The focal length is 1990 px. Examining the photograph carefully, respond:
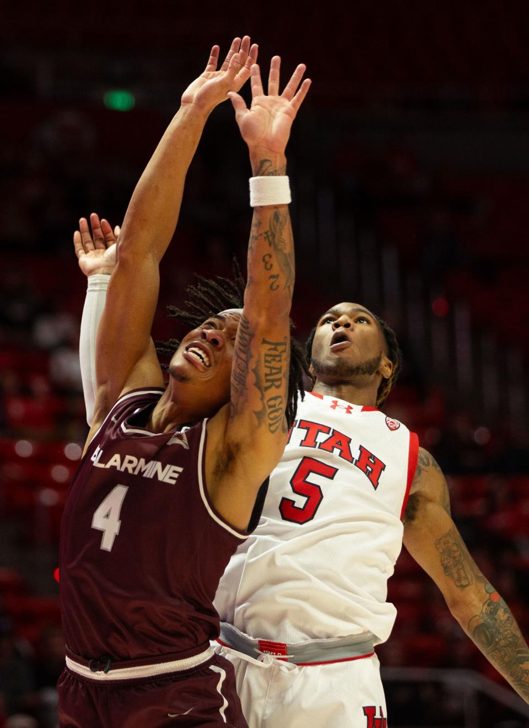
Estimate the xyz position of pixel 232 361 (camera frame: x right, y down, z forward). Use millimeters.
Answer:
(-94, -7, 5867)

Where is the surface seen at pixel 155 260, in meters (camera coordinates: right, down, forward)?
(-0.37, -0.35, 6.75)

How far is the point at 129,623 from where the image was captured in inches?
218

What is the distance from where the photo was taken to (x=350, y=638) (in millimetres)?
6758

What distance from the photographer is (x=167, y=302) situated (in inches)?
925

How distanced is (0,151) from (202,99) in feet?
64.9

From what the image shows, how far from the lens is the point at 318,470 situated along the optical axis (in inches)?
283

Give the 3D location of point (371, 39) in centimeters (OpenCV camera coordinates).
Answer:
(158, -481, 2947)

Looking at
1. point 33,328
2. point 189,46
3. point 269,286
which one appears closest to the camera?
point 269,286

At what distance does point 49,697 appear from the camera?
13.6 metres

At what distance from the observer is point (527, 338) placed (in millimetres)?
24953

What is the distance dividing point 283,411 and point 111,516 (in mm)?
578

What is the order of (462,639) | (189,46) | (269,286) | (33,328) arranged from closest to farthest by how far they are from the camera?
(269,286)
(462,639)
(33,328)
(189,46)

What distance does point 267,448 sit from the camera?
562 centimetres

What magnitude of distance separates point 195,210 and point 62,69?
2.94 metres

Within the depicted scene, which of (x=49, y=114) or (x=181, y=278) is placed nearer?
(x=181, y=278)

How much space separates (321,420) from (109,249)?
1.03 metres

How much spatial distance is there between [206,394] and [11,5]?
21.5m

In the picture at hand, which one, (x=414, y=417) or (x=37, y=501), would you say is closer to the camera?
(x=37, y=501)

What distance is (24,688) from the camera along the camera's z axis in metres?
13.5

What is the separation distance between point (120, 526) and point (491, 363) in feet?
58.5

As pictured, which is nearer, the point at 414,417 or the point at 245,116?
the point at 245,116

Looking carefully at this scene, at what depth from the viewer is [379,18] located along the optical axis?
1168 inches
